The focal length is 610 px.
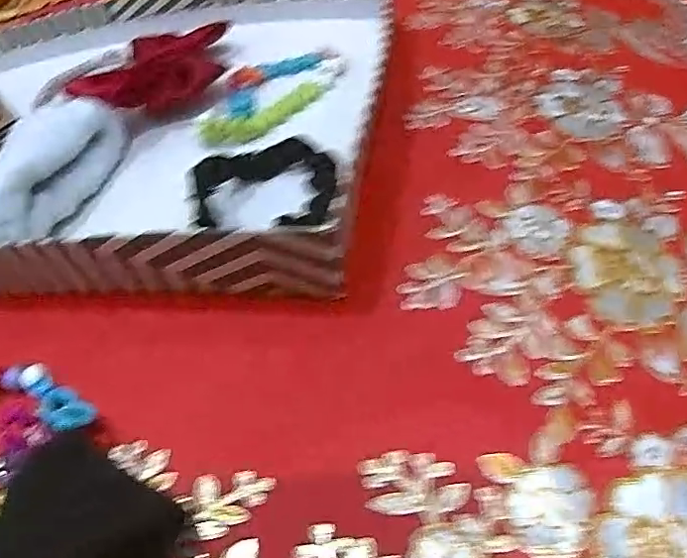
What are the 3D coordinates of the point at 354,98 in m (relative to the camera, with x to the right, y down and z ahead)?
(0.007, -0.092, 0.300)

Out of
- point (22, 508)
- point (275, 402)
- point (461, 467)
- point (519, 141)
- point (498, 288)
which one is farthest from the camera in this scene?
point (519, 141)

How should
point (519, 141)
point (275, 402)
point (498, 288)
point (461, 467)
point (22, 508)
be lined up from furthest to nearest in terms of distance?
1. point (519, 141)
2. point (498, 288)
3. point (275, 402)
4. point (461, 467)
5. point (22, 508)

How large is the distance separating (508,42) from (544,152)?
4.29 inches

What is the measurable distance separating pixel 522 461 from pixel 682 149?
0.192 m

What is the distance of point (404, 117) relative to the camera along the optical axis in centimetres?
29.1

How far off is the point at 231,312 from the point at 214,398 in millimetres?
36

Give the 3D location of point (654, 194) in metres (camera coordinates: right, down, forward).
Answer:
(0.136, -0.046, 0.246)

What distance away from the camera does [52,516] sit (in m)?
0.146

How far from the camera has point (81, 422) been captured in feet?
0.600

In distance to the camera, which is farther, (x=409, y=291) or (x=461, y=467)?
(x=409, y=291)

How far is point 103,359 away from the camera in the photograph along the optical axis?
0.216 meters

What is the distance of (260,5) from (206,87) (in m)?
0.102

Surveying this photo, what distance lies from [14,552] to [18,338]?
0.371ft

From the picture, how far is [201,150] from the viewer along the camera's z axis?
11.29 inches

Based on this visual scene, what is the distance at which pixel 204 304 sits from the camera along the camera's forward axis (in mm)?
226

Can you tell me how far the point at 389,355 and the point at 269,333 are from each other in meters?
0.043

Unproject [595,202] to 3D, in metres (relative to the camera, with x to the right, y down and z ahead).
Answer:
(0.105, -0.038, 0.244)

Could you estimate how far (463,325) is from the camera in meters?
0.209

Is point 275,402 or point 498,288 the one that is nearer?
point 275,402

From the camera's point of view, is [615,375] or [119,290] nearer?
[615,375]

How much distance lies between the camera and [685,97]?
0.297 metres

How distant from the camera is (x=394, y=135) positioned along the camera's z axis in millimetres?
282
